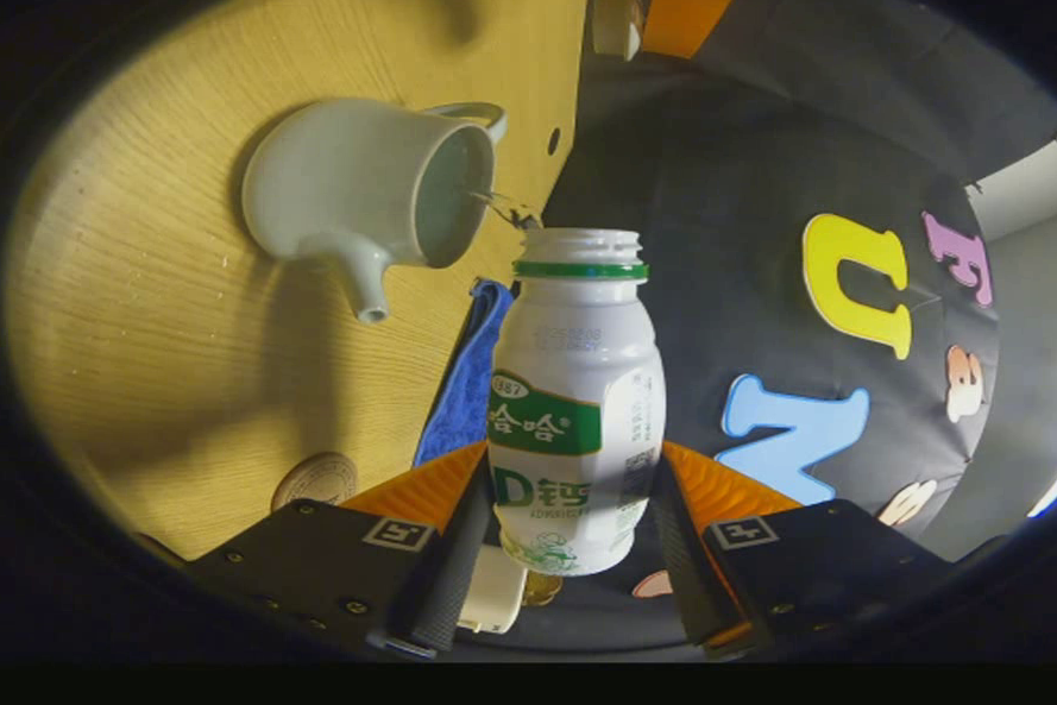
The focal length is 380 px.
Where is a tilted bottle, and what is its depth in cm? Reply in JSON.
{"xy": [577, 407], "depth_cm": 9.7}
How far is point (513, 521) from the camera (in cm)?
11.3
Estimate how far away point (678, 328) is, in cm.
53.1
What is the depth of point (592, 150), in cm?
61.8
